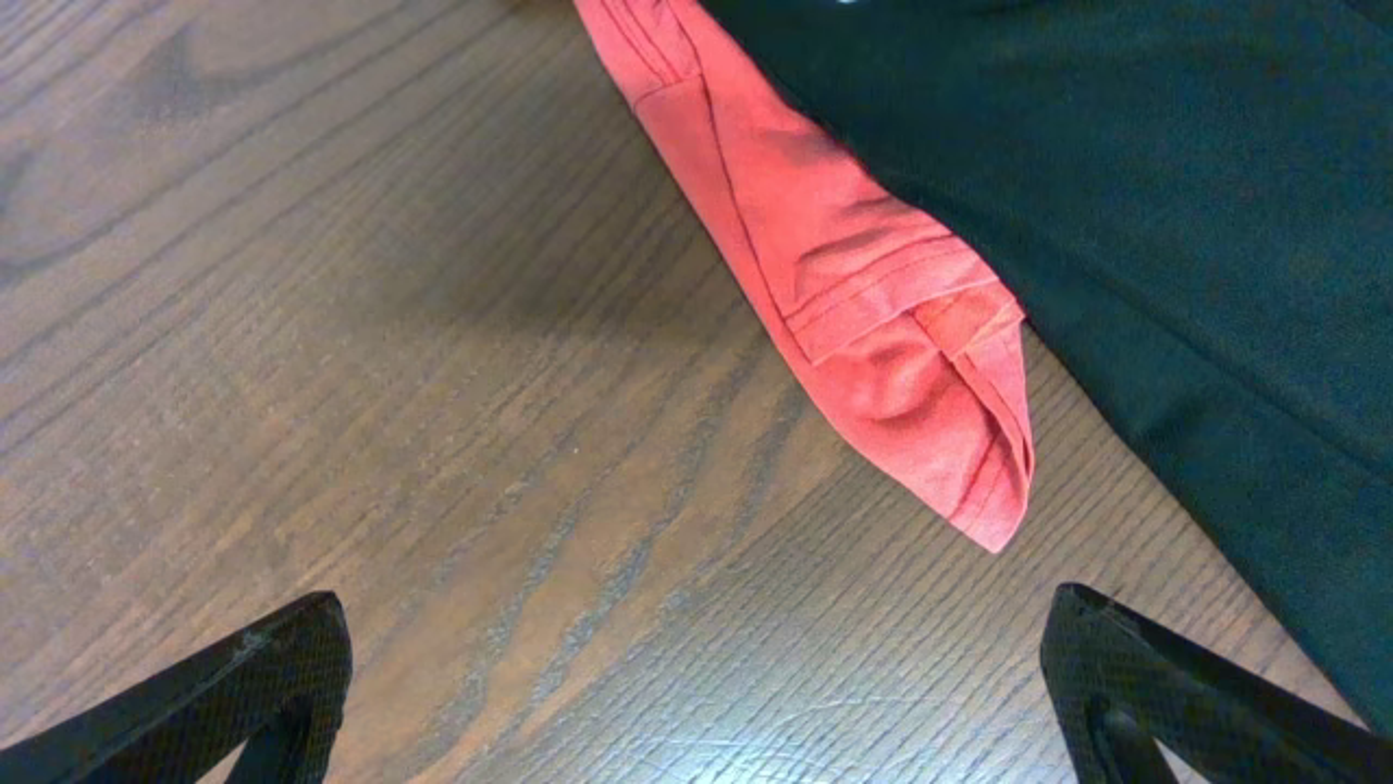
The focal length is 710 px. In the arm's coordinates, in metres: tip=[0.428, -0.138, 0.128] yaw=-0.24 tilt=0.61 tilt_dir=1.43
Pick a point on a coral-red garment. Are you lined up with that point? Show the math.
Coral-red garment: at (886, 312)
Going straight down, the gripper lands at: (721, 570)
Error right in the image: about 0.051 m
Error up in the image: about 0.077 m
Image right, in the arm's axes = (cos(yaw), sin(yaw)) = (cos(-0.24), sin(-0.24)) = (0.971, -0.238)
Image up, in the arm's axes = (-sin(yaw), cos(yaw)) = (0.238, 0.971)
Move = error right * image right + error up * image up = 0.051 * (0.971, -0.238) + 0.077 * (0.238, 0.971) = (0.068, 0.063) m
Target = tip + move = (0.428, -0.138) + (0.068, 0.063) = (0.496, -0.075) m
Length of the move = sqrt(0.068^2 + 0.063^2) = 0.093 m
Lined up (within 0.02 m)? 0.093 >= 0.02, so no
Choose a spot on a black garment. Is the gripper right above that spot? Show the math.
Black garment: at (1139, 140)
Going straight down, the gripper lands at: (721, 570)
Error right in the image: about 0.136 m
Error up in the image: about 0.137 m
Image right, in the arm's axes = (cos(yaw), sin(yaw)) = (cos(-0.24), sin(-0.24)) = (0.971, -0.238)
Image up, in the arm's axes = (-sin(yaw), cos(yaw)) = (0.238, 0.971)
Move = error right * image right + error up * image up = 0.136 * (0.971, -0.238) + 0.137 * (0.238, 0.971) = (0.165, 0.101) m
Target = tip + move = (0.428, -0.138) + (0.165, 0.101) = (0.593, -0.037) m
Length of the move = sqrt(0.165^2 + 0.101^2) = 0.193 m
Lined up (within 0.02 m)? 0.193 >= 0.02, so no
